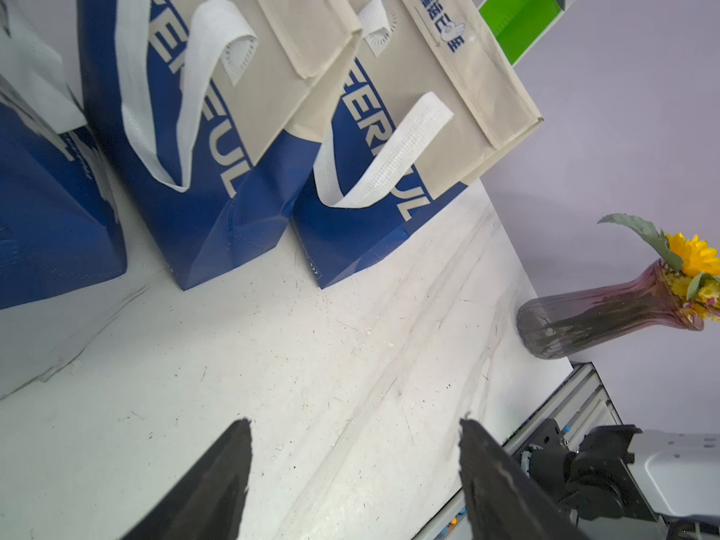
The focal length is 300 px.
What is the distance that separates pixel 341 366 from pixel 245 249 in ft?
0.544

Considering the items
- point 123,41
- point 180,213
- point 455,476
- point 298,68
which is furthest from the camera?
point 455,476

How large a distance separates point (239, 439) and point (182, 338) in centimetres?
24.4

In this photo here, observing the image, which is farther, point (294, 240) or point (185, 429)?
point (294, 240)

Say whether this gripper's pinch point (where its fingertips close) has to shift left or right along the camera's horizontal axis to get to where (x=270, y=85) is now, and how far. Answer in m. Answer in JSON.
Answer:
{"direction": "left", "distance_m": 0.047}

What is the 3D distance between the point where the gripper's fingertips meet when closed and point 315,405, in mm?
254

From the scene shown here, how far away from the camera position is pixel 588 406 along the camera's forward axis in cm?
58.8

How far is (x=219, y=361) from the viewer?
0.298 m

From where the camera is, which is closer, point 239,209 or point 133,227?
point 239,209

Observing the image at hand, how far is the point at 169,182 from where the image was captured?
0.707ft

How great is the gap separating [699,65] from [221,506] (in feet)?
2.479

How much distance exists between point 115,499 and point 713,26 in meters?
0.886

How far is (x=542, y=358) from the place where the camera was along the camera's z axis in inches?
22.05

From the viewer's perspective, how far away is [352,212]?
291 mm

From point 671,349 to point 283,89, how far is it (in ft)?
2.482

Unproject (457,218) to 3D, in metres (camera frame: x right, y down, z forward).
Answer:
(0.188, -0.094, 0.586)

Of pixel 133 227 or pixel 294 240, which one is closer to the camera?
pixel 133 227

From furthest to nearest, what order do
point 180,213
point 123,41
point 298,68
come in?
point 180,213
point 123,41
point 298,68

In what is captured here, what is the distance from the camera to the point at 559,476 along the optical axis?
0.359 metres

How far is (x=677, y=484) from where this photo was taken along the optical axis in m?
0.285

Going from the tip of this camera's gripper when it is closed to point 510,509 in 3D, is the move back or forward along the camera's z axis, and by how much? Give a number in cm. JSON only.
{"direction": "back", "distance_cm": 2.9}

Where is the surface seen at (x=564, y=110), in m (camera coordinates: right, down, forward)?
(0.405, -0.296, 0.601)

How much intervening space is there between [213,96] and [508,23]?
43.1 cm

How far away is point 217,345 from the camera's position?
0.987 feet

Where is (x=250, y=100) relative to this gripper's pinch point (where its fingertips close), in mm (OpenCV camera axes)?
(-60, -138, 72)

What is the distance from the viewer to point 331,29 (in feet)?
0.434

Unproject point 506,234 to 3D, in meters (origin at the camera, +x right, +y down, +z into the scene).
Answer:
(0.315, -0.072, 0.657)
